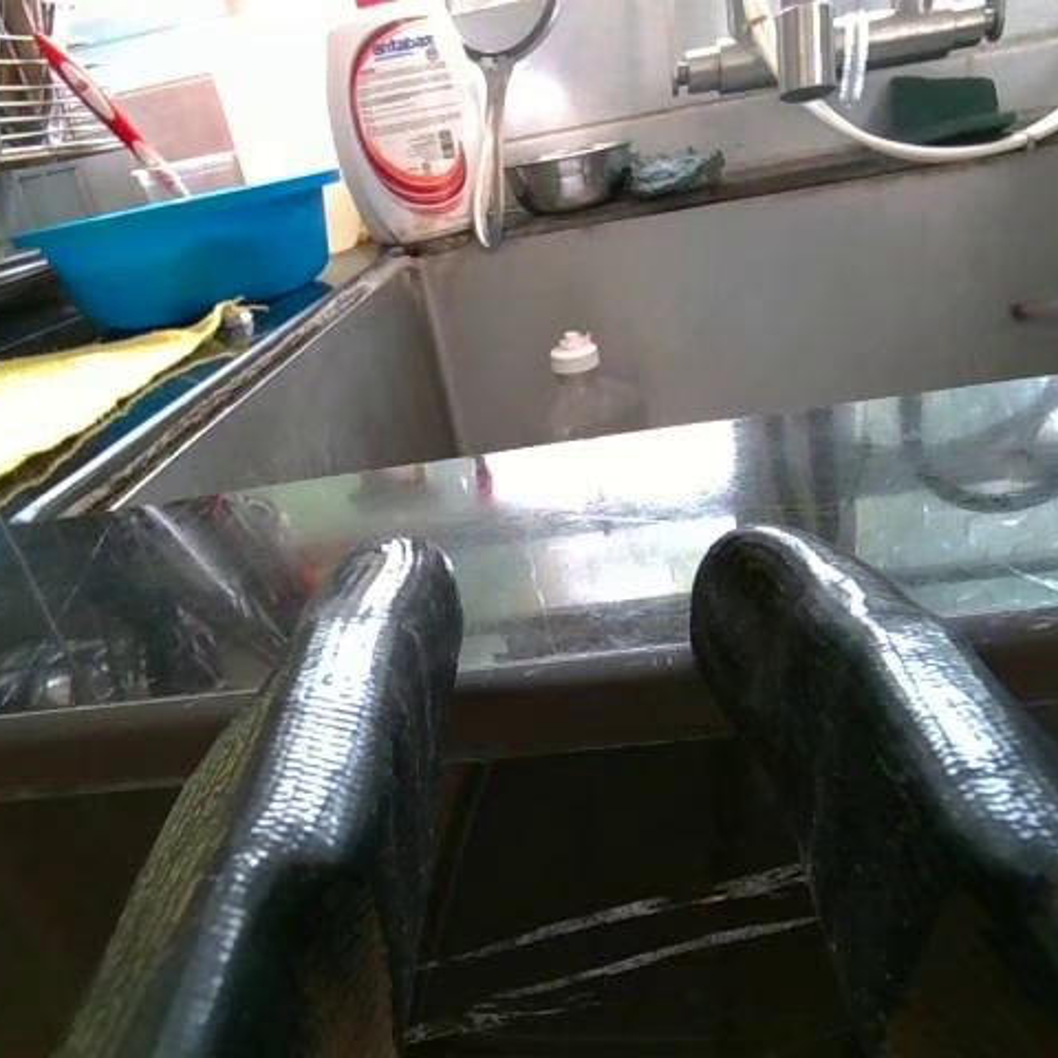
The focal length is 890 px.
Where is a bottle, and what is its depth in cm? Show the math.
Location: (404, 82)
Opposite edges: (333, 122), (479, 122)
Span in pixels = 479 − 333 = 146 px
Real span ≈ 9.0 cm
Depth = focal length × real span / span in pixels = 890 × 9.0 / 146 = 54.9 cm
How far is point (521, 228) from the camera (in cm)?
56.6
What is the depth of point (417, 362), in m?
0.555
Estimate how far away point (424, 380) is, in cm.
56.6
